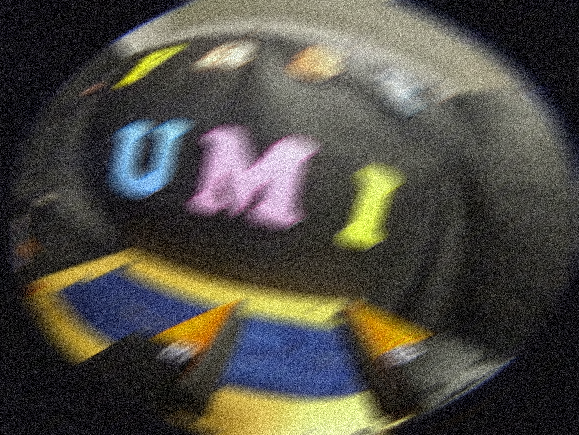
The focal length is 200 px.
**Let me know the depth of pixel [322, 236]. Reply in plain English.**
About 24.6in from the camera.

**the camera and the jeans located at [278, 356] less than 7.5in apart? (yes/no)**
no

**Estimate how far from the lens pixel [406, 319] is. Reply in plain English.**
Around 26.2in.

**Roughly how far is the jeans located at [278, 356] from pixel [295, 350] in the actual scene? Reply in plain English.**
Roughly 2.0in.

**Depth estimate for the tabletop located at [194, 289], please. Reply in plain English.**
Estimated at 22.3in.

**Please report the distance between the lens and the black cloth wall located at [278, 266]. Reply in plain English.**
Close to 25.3in.

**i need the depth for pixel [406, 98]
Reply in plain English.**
It's roughly 23.4in from the lens.

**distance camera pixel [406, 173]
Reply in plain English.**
That's 24.3in.

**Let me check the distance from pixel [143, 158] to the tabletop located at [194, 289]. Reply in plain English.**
Somewhere around 21.5in.

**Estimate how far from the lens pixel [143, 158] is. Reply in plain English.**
Around 19.5in.

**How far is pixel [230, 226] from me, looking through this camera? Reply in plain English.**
It's 23.4in away.

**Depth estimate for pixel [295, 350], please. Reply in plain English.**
14.9in or so.

